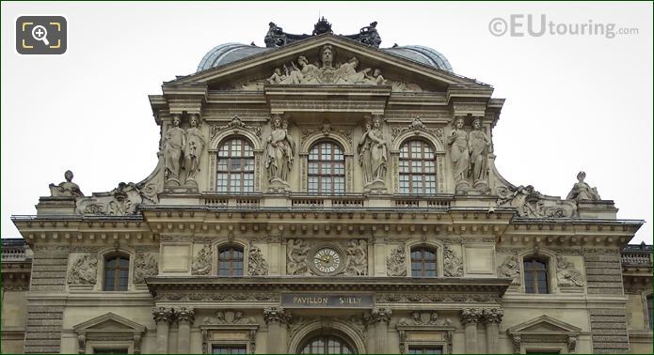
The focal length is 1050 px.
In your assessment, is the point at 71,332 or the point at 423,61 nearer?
the point at 71,332

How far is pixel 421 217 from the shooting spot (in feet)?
134

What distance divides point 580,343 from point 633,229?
5154mm

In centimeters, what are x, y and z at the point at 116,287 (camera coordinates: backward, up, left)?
(-4131, -435, 830)

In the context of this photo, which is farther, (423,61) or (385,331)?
(423,61)

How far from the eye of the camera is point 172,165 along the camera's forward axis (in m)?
42.4

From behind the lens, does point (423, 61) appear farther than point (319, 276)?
Yes

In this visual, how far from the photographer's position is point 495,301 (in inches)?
1576

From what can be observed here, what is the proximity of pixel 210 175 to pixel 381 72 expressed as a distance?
857 centimetres

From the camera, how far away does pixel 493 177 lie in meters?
43.7

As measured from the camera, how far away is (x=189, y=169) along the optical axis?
1677 inches

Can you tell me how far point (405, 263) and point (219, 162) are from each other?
898 cm

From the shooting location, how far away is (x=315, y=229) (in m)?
41.0

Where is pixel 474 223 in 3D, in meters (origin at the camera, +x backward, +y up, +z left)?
(-41.03, -1.82, -5.78)

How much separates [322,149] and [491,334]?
10.6 meters

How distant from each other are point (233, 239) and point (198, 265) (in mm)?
1719

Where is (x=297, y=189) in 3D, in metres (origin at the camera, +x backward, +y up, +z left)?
(-42.88, -0.48, 1.19)

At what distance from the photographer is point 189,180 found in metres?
42.2

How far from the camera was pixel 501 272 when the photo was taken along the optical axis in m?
41.6

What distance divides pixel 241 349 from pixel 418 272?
7.47m

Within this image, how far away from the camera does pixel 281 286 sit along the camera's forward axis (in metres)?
39.9
